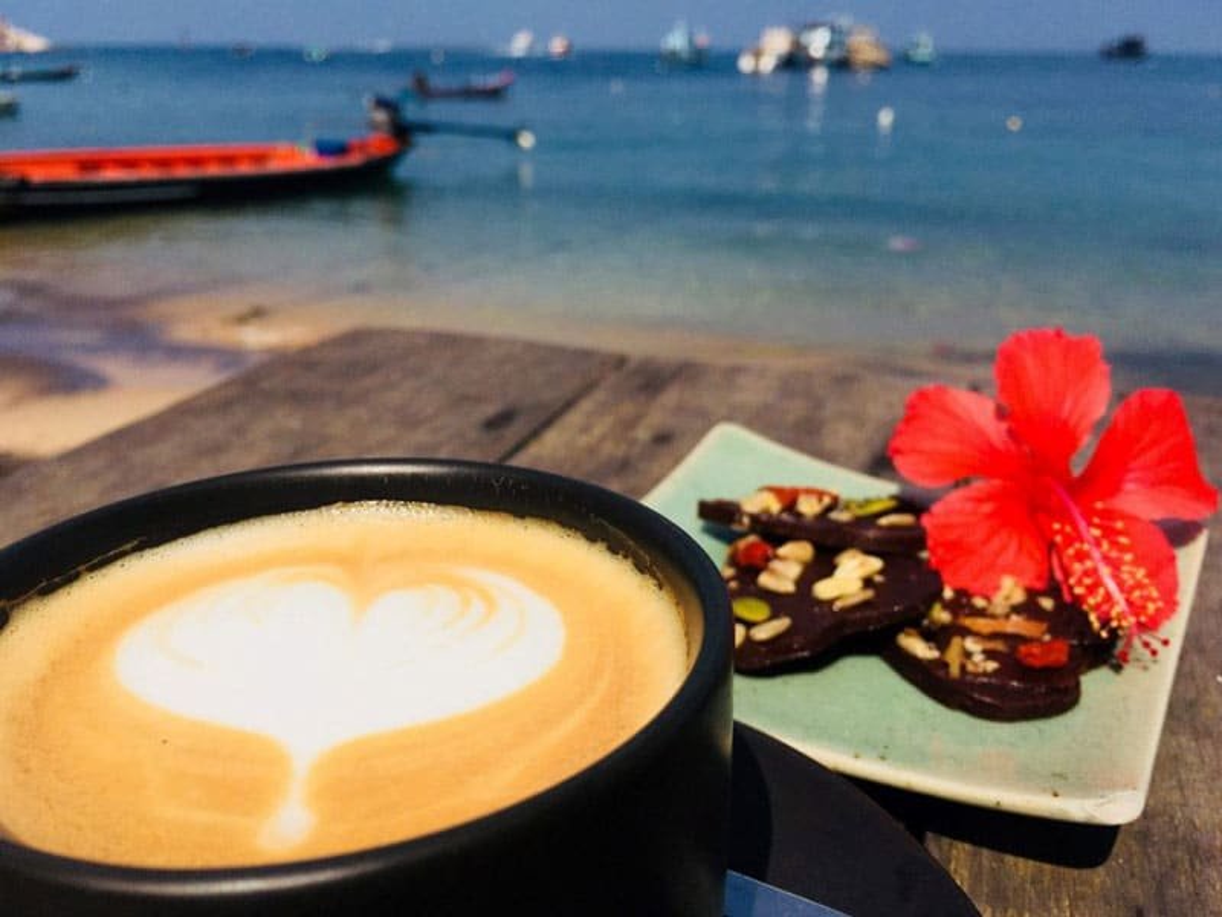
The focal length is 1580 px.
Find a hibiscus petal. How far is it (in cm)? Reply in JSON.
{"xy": [1053, 392], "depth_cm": 46.7}
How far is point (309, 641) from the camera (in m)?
0.33
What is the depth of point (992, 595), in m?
0.46
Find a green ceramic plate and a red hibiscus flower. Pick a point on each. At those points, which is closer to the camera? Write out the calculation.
Green ceramic plate: at (906, 717), depth ≈ 41.4 cm
Red hibiscus flower: at (1047, 482), depth ≈ 46.8 cm
Depths: 41.4 < 46.8
Closer: green ceramic plate
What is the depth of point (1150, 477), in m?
0.46
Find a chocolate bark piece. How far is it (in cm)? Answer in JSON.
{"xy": [825, 518], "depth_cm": 49.1}
